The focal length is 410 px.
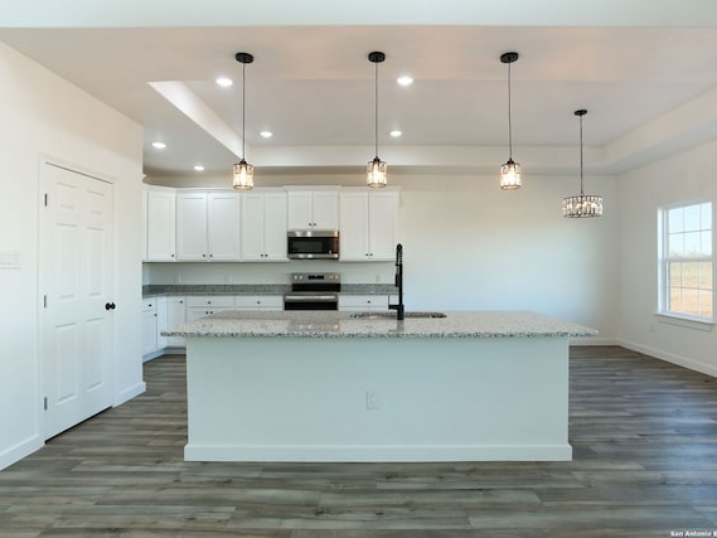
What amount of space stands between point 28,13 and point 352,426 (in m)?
3.12

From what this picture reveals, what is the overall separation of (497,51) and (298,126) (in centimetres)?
272

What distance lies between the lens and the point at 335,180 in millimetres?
6098

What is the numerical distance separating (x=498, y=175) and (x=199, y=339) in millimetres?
4870

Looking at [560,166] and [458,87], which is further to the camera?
[560,166]

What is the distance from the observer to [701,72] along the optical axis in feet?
8.96

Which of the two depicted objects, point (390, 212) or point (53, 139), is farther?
point (390, 212)

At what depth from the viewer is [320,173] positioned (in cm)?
604

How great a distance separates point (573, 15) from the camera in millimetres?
2297

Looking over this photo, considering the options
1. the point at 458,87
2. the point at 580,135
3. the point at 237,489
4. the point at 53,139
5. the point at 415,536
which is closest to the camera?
the point at 415,536

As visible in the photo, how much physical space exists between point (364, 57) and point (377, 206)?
121 inches

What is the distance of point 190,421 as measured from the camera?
2681 millimetres

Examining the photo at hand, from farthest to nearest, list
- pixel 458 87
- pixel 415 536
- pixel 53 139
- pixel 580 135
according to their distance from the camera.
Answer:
pixel 580 135
pixel 458 87
pixel 53 139
pixel 415 536

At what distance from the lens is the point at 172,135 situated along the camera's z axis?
436 centimetres

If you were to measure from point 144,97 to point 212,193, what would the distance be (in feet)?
7.82

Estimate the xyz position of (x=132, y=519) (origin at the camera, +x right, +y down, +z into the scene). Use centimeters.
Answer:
(-110, 123, 206)

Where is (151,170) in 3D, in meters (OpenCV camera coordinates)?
(-2.93, -1.40, 5.99)

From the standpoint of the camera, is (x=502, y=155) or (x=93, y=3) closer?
(x=93, y=3)

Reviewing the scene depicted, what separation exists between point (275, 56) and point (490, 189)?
13.7ft

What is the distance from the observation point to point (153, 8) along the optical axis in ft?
7.92

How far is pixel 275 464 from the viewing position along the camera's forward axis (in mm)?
2597

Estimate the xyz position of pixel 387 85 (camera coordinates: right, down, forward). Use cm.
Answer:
(26, -164, 365)

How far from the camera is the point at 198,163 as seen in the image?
549cm
